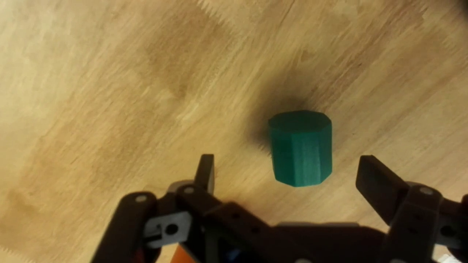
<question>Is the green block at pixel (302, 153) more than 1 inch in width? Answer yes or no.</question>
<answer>yes</answer>
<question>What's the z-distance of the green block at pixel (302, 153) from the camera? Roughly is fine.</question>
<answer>around 6 inches</answer>
